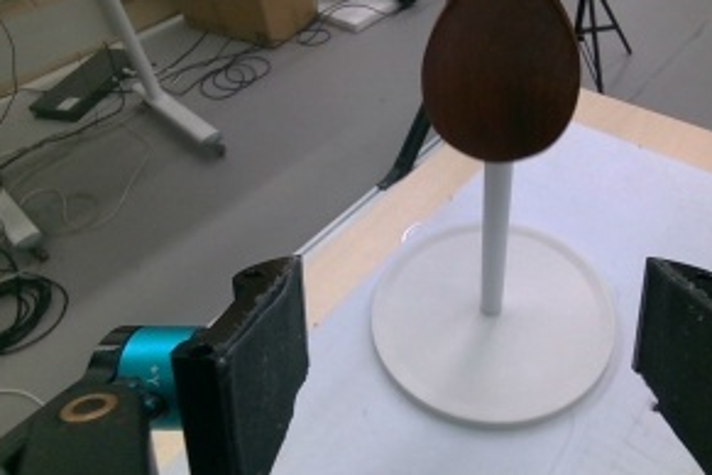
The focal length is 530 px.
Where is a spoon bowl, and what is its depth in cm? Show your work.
Position in the image: (500, 77)
Edges: (422, 67), (578, 67)
Size in pixels = 578 - 422 = 156 px
Physical size ~ 7.2 cm
Distance = focal length * physical size / size in pixels = 530 * 7.2 / 156 = 24.5 cm
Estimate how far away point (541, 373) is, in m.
0.419
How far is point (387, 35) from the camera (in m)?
2.094
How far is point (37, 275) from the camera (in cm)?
138.2
